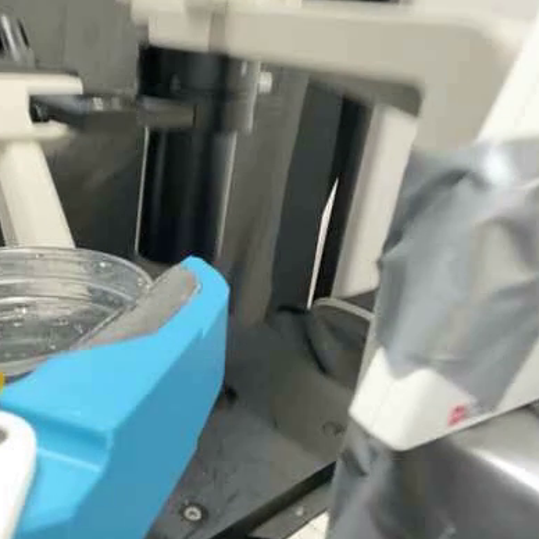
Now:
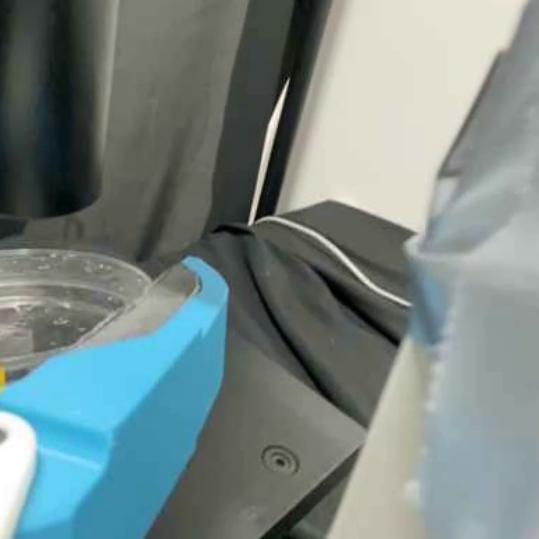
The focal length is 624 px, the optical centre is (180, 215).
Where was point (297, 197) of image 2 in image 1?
[349, 285]
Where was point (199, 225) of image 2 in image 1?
[262, 306]
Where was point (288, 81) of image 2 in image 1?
[337, 179]
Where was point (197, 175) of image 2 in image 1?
[258, 263]
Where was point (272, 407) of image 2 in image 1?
[324, 401]
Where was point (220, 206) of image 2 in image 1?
[279, 291]
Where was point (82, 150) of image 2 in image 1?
[209, 230]
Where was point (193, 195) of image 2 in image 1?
[255, 281]
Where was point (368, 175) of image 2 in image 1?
hidden
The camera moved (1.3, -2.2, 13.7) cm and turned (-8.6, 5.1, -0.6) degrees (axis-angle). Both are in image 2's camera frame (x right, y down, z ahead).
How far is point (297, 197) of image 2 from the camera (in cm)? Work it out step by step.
Same point in image 1: (349, 285)
Lens distortion: small
With the camera's turn undone = (349, 285) rotated by (8.6, -5.1, 0.6) degrees = (290, 192)
Parallax in x = 290 − 297 = -7 px, too small to triangulate
Depth ≈ 120.3 cm
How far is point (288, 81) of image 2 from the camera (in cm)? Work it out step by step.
Same point in image 1: (337, 179)
Lens distortion: small
With the camera's turn undone = (337, 179) rotated by (8.6, -5.1, 0.6) degrees = (282, 86)
Parallax in x = 282 − 288 = -6 px, too small to triangulate
Depth ≈ 116.3 cm
